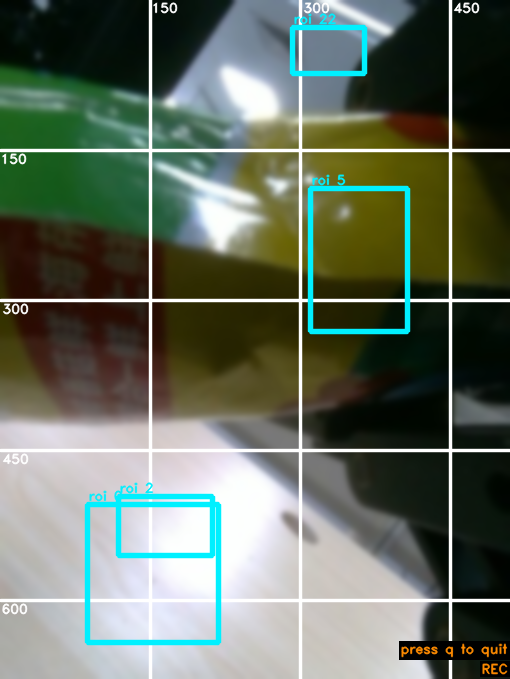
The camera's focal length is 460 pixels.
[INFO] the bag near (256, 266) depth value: 0.052 m
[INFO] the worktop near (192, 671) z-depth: 0.245 m
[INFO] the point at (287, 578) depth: 0.398 m
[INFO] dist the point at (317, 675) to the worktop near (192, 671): 0.107 m
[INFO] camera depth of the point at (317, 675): 0.304 m
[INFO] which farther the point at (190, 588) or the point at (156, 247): the point at (190, 588)
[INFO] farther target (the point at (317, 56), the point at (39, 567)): the point at (317, 56)
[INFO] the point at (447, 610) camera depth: 0.060 m
